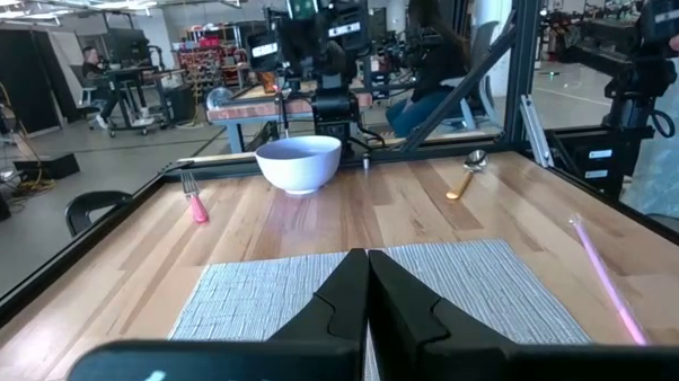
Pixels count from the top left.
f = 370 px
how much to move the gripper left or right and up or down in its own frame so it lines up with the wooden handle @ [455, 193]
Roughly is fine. right by 0.15 metres / down by 0.11 metres
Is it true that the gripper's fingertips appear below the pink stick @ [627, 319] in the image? no
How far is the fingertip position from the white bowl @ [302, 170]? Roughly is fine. 0.45 metres
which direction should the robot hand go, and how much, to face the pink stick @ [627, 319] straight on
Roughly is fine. right by 0.22 metres / down by 0.13 metres
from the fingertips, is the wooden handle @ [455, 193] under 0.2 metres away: no
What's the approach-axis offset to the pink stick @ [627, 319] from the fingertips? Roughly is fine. 0.14 metres
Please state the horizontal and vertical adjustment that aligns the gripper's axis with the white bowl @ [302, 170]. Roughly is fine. left by 0.07 metres / down by 0.08 metres
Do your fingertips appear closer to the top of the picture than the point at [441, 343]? yes
